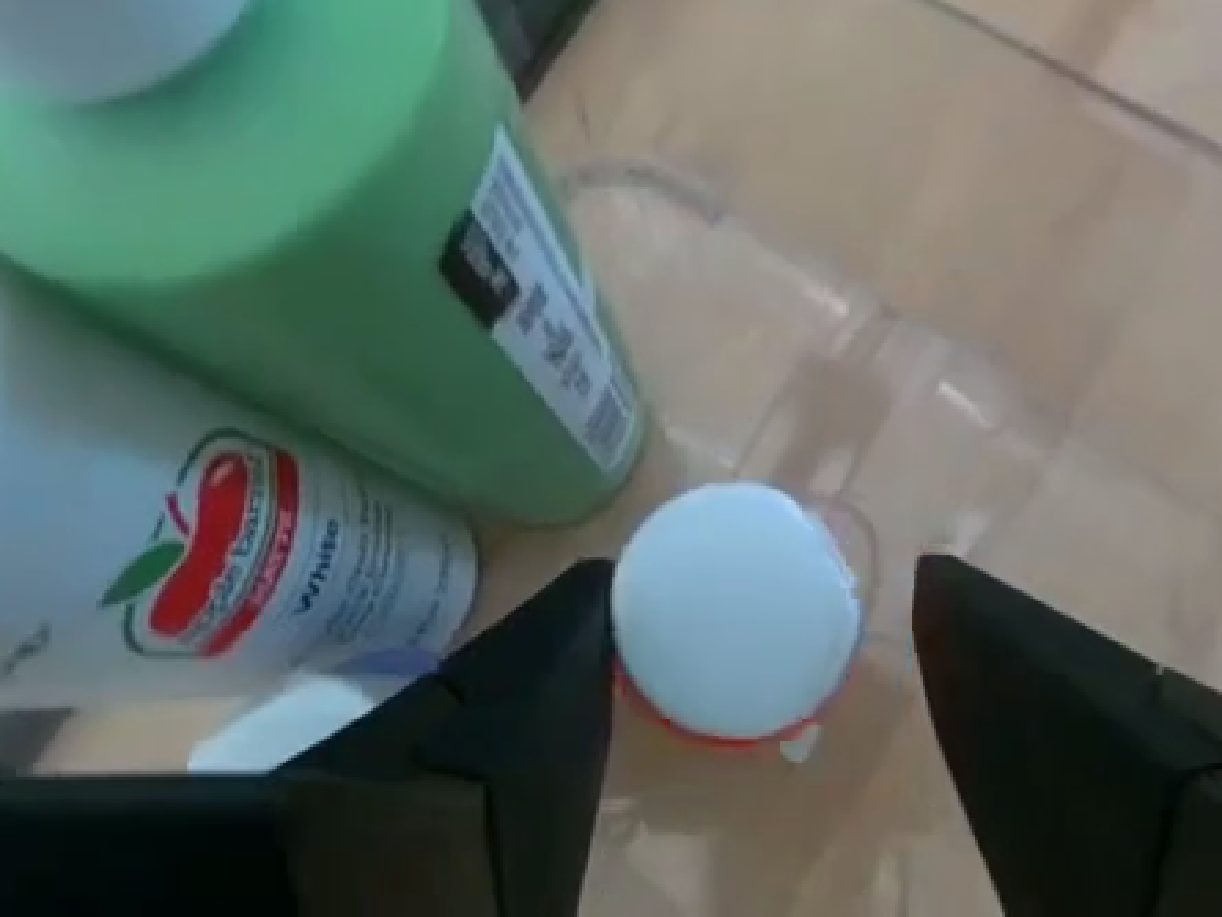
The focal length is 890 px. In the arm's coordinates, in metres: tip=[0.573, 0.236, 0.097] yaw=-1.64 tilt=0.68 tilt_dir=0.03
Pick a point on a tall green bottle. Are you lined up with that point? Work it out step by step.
Tall green bottle: pixel (314, 231)
Going straight down, the gripper lands at: (759, 586)
Error right in the picture: about -0.035 m
Error up in the picture: about 0.021 m
Picture right, in the arm's axes = (cos(yaw), sin(yaw)) = (cos(-1.64), sin(-1.64)) = (-0.069, -0.998)
Picture up, in the arm's axes = (-sin(yaw), cos(yaw)) = (0.998, -0.069)
Move = error right * picture right + error up * picture up = -0.035 * (-0.069, -0.998) + 0.021 * (0.998, -0.069) = (0.023, 0.033) m
Goal = tip + move = (0.573, 0.236) + (0.023, 0.033) = (0.596, 0.269) m
Distance to move = sqrt(0.023^2 + 0.033^2) = 0.040 m
Lined up (within 0.02 m)? 0.040 >= 0.02, so no
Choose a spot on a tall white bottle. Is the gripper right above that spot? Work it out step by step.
Tall white bottle: pixel (15, 490)
Going straight down, the gripper lands at: (759, 586)
Error right in the picture: about -0.062 m
Error up in the picture: about 0.002 m
Picture right, in the arm's axes = (cos(yaw), sin(yaw)) = (cos(-1.64), sin(-1.64)) = (-0.069, -0.998)
Picture up, in the arm's axes = (-sin(yaw), cos(yaw)) = (0.998, -0.069)
Move = error right * picture right + error up * picture up = -0.062 * (-0.069, -0.998) + 0.002 * (0.998, -0.069) = (0.006, 0.062) m
Goal = tip + move = (0.573, 0.236) + (0.006, 0.062) = (0.579, 0.298) m
Distance to move = sqrt(0.006^2 + 0.062^2) = 0.062 m
Lined up (within 0.02 m)? 0.062 >= 0.02, so no
